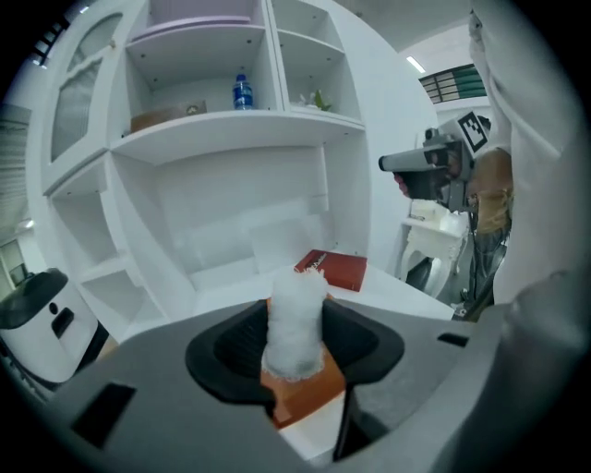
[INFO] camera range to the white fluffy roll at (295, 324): 92 millimetres
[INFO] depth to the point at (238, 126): 268 millimetres
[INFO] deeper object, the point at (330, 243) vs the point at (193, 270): the point at (330, 243)
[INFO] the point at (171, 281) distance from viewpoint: 340 millimetres
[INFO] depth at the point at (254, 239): 530 millimetres
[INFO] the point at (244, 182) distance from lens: 510 millimetres
